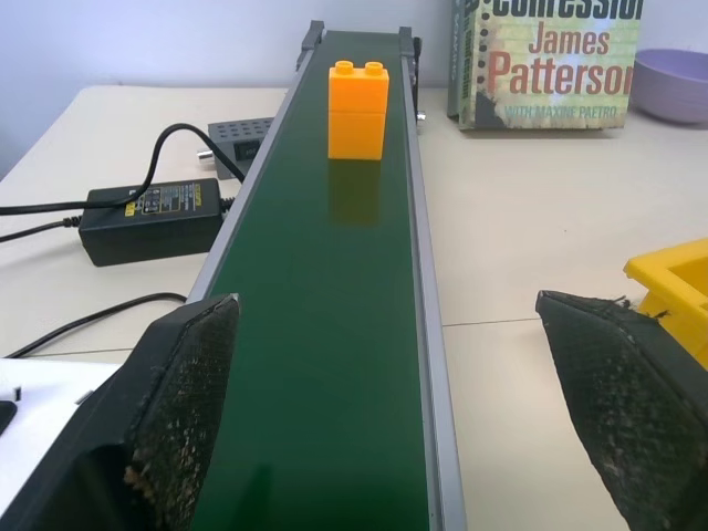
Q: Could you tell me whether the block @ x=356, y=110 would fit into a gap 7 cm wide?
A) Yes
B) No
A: A
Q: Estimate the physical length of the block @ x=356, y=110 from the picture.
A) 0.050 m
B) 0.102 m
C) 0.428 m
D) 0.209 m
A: A
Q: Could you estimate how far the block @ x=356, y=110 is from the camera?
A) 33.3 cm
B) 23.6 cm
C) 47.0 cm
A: B
